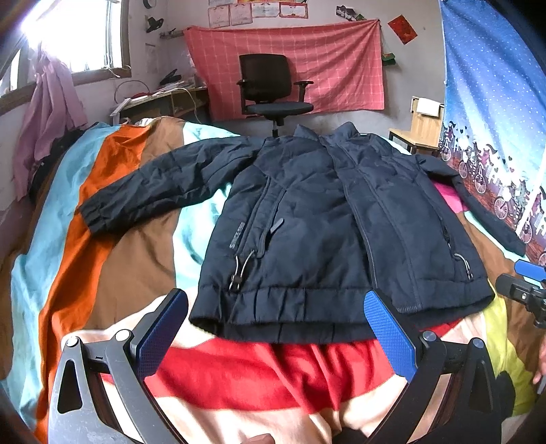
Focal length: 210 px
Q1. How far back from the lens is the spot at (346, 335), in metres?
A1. The camera is 0.196 metres from the spot at (346, 335).

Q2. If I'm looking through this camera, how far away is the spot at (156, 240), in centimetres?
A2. Its depth is about 33.1 centimetres.

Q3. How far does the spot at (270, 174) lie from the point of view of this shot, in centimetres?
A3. The depth is 42.7 centimetres.

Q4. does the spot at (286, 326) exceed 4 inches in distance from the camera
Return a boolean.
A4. true

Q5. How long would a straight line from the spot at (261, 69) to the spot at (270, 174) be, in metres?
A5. About 1.581 metres, straight-line.

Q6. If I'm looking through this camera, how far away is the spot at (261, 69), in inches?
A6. Roughly 55.2 inches.

